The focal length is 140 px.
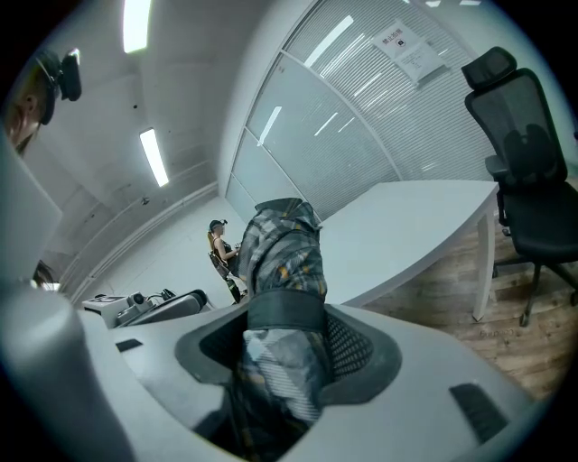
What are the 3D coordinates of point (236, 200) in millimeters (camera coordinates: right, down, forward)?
(-1232, -738, 2987)

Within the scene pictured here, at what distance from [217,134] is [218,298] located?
11.164ft

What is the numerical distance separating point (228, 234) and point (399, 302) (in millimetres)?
3400

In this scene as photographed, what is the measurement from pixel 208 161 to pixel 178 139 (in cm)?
84.6

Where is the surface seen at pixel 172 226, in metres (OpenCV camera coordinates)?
(-2.703, -0.128, 2.582)

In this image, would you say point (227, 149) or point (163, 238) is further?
point (163, 238)

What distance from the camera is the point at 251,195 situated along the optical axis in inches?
97.35

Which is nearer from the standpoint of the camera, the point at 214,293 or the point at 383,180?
the point at 383,180

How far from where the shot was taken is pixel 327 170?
132.7 centimetres

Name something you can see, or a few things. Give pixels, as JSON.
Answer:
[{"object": "umbrella", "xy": [284, 262]}]

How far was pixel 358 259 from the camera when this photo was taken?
0.414m

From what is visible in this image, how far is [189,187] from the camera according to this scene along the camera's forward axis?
292.9 centimetres

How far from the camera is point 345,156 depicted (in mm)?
1127

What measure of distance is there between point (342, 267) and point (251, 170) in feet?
7.036

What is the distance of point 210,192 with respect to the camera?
320.7 centimetres

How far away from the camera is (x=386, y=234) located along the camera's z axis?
1.352 feet

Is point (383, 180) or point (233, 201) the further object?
point (233, 201)

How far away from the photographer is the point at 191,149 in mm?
2386
